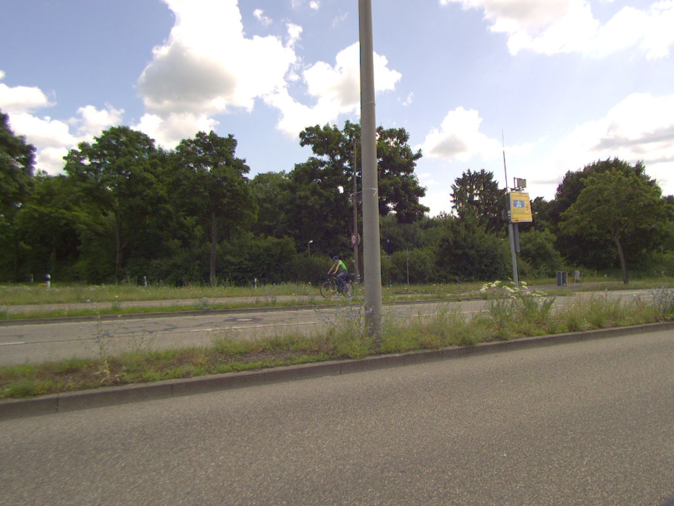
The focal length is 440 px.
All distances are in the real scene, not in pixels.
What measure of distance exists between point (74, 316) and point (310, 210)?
19910mm

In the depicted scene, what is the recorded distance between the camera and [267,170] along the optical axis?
2130 inches

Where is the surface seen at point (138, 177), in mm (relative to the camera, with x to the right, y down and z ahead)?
(-16860, -6186, 38083)

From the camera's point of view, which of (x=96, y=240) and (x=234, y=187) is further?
(x=96, y=240)

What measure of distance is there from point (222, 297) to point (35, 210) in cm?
4003

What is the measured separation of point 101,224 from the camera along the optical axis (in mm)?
48922

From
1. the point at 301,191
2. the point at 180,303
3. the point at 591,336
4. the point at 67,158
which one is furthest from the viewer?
the point at 67,158

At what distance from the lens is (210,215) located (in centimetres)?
3514

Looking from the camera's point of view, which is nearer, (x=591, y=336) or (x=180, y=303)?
(x=591, y=336)

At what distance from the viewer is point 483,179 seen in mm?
69014

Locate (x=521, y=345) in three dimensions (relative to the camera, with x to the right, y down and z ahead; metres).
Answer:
(3.07, 1.47, 7.09)

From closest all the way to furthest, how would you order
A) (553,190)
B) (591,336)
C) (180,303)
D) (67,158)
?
(591,336)
(180,303)
(67,158)
(553,190)

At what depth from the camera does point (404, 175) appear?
104 ft

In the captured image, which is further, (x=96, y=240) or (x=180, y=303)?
(x=96, y=240)

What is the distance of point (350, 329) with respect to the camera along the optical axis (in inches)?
244

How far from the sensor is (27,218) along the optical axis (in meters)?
46.9

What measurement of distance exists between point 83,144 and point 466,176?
5215cm

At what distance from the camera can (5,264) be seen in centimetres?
5770

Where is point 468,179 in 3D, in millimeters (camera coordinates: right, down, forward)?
(21390, -11400, 69694)

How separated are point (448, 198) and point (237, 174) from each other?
44.6 m

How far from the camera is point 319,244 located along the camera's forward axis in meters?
46.5

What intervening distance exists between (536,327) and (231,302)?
9.68m

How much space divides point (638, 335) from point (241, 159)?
103 feet
